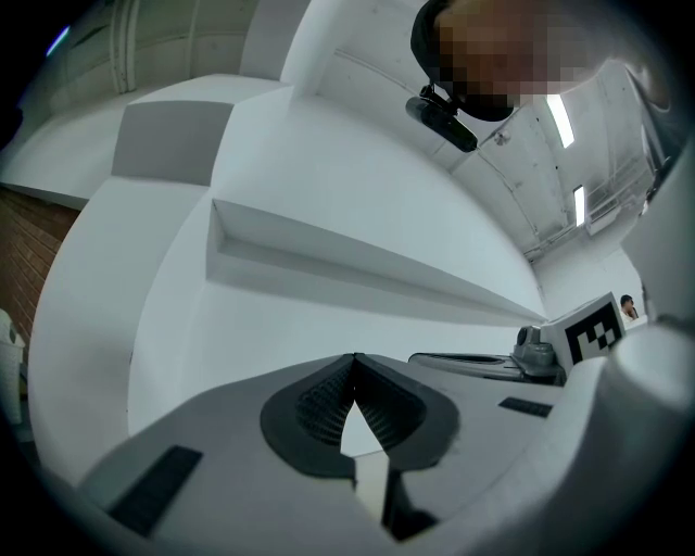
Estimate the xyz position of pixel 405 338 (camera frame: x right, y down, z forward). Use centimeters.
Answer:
(18.9, 21.7, 53.0)

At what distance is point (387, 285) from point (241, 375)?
20.16 inches

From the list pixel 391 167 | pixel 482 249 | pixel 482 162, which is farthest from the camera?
pixel 482 162

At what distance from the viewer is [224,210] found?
0.344 meters

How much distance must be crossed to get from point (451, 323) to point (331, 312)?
57.3 centimetres

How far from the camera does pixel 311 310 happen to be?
0.432 meters

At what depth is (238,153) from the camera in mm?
335

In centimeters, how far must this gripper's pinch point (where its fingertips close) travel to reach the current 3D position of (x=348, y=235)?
34.0

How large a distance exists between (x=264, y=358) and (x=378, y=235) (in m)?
0.428

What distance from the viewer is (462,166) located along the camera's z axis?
1.501m

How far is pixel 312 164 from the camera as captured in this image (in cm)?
45.0

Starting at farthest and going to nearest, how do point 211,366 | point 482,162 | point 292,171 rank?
point 482,162
point 292,171
point 211,366

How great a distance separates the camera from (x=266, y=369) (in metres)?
0.325

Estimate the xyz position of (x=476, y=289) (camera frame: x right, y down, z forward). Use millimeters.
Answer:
(623, 70, 699)

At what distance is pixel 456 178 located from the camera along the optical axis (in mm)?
1517

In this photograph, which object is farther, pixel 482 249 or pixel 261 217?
pixel 482 249

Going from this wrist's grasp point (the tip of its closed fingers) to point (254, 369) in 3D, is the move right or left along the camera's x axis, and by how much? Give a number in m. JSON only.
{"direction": "left", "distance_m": 0.228}

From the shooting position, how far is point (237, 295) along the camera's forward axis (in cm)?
35.9

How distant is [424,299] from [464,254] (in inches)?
11.94

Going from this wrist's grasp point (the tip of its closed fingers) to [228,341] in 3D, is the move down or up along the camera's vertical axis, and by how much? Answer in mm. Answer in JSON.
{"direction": "down", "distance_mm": 99}

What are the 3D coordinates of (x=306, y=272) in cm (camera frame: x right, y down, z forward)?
(-12.9, -1.0, 47.0)

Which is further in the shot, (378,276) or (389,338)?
(378,276)

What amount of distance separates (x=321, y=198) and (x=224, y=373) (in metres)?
0.483

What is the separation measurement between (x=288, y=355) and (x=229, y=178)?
0.448 metres

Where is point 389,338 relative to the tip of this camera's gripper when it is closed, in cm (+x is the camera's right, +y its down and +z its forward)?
(11.7, 15.0, 39.4)

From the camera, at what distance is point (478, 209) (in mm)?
1346

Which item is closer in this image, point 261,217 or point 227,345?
point 227,345
